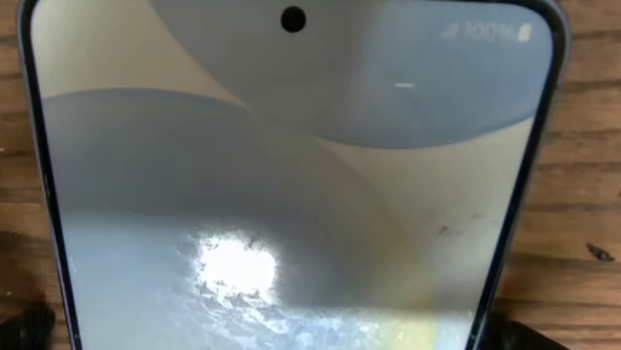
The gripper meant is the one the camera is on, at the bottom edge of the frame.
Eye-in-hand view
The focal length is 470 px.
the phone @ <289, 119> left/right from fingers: right: 4 mm
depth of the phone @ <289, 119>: 68 mm
